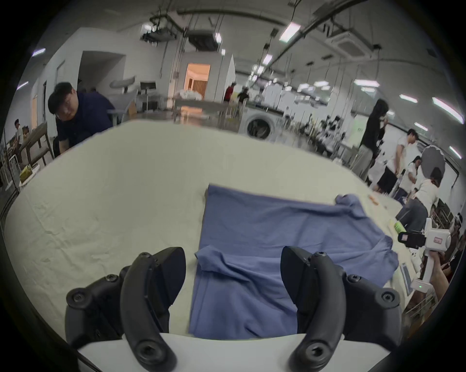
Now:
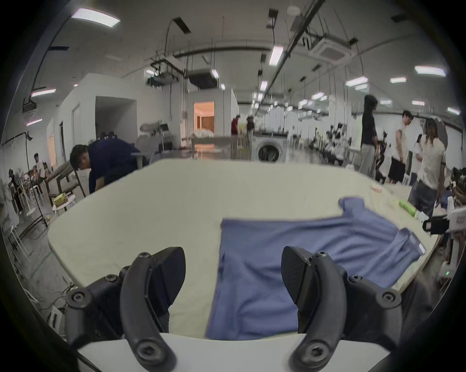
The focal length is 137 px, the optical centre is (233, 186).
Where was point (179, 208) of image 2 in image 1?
[120, 201]
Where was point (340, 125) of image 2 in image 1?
[337, 118]
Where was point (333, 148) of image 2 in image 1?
[324, 138]
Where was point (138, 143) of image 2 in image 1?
[114, 99]
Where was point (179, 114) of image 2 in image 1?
[170, 73]
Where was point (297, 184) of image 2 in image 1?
[294, 177]
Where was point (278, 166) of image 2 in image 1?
[270, 147]
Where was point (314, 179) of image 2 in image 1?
[313, 174]
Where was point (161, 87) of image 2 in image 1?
[157, 43]
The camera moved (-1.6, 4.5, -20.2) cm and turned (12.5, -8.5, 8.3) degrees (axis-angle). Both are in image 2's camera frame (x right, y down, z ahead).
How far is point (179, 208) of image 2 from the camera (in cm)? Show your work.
Same point in image 1: (120, 201)
Lens distortion: too large to triangulate
Depth ~ 45.7 cm
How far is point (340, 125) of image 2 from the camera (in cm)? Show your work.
Same point in image 1: (337, 118)
Lens distortion: too large to triangulate
Depth ~ 363.7 cm
